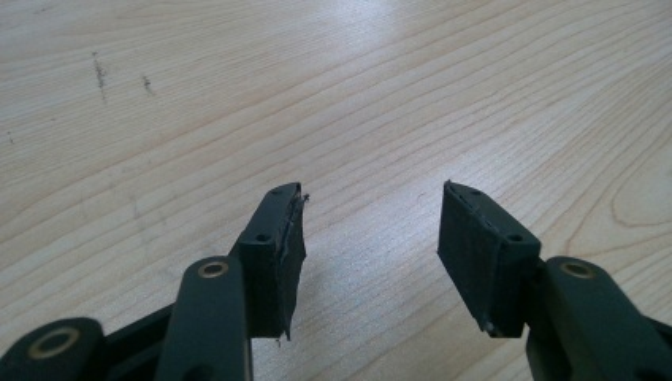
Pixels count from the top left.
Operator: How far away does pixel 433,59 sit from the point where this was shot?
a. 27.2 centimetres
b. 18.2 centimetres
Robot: b. 18.2 centimetres
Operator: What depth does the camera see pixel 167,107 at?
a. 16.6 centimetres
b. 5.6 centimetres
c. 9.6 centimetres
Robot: a. 16.6 centimetres
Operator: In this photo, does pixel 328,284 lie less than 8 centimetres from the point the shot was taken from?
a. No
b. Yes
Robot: a. No
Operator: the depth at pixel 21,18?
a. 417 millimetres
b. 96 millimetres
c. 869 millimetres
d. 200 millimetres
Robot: d. 200 millimetres
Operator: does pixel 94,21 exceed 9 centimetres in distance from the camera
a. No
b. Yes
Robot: b. Yes
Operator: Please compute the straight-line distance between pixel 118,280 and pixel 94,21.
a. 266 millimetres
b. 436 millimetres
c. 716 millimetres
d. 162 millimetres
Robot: d. 162 millimetres
